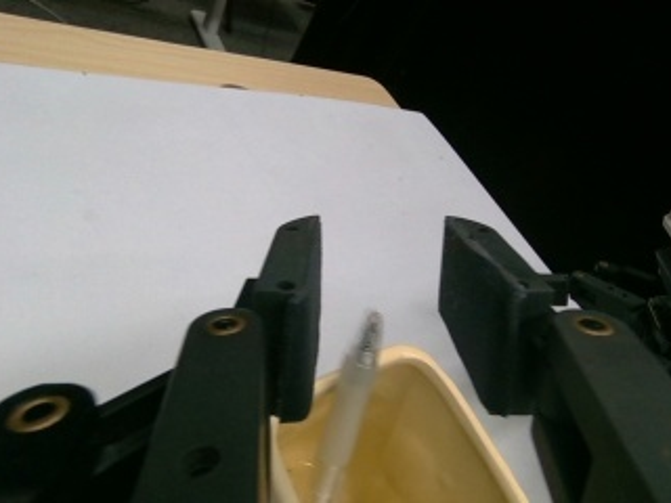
[request] What's the spatial distance between the pen near (355,384) and the cup near (437,445)? Measure in cm.
[reply] 4.9 cm.
[request] Is it the case that the pen near (355,384) lies farther from the camera than the spot at pixel (22,233)? (Y/N)
[reply] N.
[request] I'd like to know which is nearer the camera: the cup near (437,445) or the spot at pixel (59,130).
[reply] The cup near (437,445).
[request] The spot at pixel (118,82) is how far from the camera? Measure in cm.
[reply] 36.2 cm.
[request] I'm wondering how far the spot at pixel (45,302) is from the spot at pixel (118,82). Measure in cm.
[reply] 20.5 cm.
[request] Say which is nearer to the lens: the spot at pixel (128,235) or the spot at pixel (45,302).
[reply] The spot at pixel (45,302).
[request] I'd like the distance from the camera to the spot at pixel (84,193). Measure in cm.
[reply] 28.5 cm.
[request] Work out how far the spot at pixel (617,304) is from the camera's viewpoint. Measure in cm.
[reply] 28.0 cm.
